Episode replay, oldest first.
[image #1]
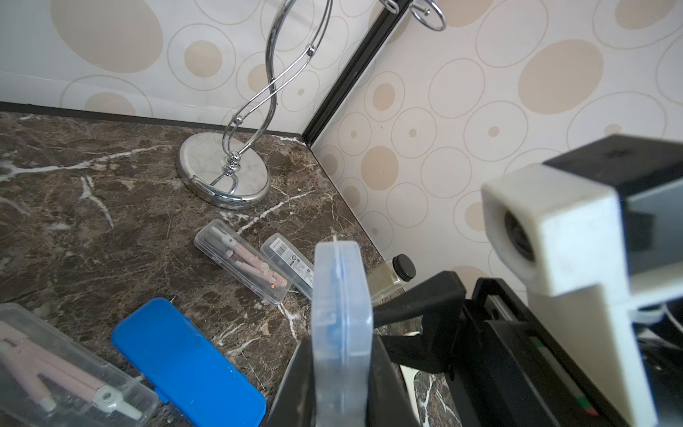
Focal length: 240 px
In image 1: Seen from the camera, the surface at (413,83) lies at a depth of 529 millimetres.
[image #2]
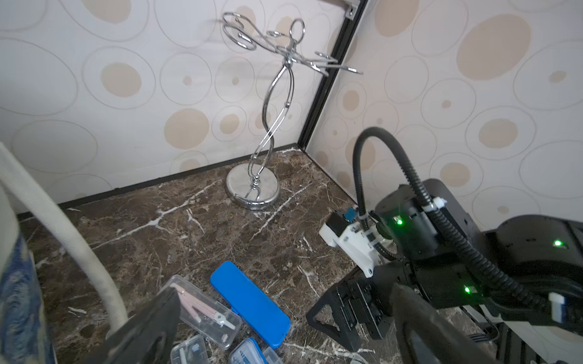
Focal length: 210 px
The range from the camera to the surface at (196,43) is 392 millimetres.
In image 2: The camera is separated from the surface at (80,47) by 297 millimetres.
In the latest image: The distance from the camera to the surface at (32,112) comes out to 309 millimetres.
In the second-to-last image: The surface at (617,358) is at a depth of 74 millimetres.
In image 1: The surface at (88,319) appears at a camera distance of 215 millimetres.
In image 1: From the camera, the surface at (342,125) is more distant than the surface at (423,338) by 494 millimetres.
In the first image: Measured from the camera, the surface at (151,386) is 216 millimetres away.
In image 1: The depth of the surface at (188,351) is 232 millimetres.
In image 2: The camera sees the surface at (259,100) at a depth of 584 millimetres.
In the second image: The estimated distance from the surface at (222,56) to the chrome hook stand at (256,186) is 286 millimetres.
